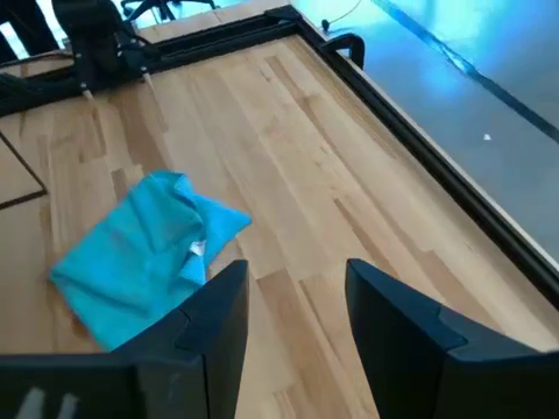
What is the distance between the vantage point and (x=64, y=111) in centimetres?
64.4

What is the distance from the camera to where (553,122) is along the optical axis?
1.886 metres

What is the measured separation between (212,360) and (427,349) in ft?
0.118

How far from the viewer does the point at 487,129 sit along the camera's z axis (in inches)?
73.86

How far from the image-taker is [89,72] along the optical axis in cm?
64.7

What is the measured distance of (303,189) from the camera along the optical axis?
52.0 cm

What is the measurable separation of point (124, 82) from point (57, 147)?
176mm

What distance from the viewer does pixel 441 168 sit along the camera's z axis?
0.522 meters

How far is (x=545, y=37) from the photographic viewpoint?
7.660ft

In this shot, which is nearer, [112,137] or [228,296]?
[228,296]

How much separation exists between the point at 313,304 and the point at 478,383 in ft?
1.233

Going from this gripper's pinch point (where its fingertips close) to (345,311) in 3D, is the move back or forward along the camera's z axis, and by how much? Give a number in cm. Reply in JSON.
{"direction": "forward", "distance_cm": 30.4}

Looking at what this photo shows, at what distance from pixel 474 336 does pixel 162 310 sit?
38.9 centimetres

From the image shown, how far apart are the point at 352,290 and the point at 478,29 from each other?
9.439 ft

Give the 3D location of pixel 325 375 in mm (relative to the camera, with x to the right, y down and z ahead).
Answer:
(45, 163, 374)

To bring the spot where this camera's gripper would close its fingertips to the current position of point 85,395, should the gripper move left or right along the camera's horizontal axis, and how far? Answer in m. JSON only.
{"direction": "left", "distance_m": 0.025}

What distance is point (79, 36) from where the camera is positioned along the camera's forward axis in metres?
0.616

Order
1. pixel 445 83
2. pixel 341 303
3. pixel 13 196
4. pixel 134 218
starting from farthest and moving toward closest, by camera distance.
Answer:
pixel 445 83, pixel 13 196, pixel 134 218, pixel 341 303

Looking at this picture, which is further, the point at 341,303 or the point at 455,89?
the point at 455,89

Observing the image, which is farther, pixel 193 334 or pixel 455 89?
pixel 455 89

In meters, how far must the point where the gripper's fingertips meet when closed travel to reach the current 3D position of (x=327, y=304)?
0.324

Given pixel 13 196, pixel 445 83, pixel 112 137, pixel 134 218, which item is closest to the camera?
pixel 134 218

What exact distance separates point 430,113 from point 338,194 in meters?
1.678

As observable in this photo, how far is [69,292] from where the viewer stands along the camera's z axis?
0.421m

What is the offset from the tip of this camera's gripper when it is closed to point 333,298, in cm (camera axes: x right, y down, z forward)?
(5.3, 8.0, 31.3)

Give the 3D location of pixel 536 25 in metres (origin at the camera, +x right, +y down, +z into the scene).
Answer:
(1.609, -1.158, 2.430)

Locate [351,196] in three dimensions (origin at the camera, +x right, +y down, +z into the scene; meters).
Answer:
(0.095, -0.018, 0.509)
